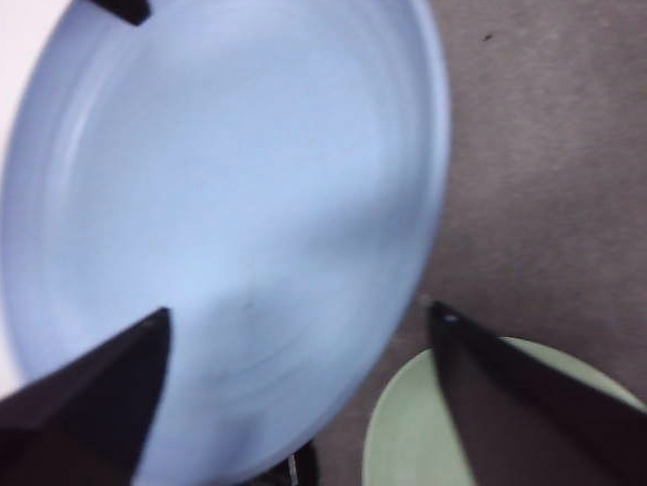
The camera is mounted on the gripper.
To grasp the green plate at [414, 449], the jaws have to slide right.
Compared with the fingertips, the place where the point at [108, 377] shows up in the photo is lower.
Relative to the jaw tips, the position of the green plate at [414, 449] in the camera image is lower.
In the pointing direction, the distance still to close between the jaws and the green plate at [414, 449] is 14.8 cm.
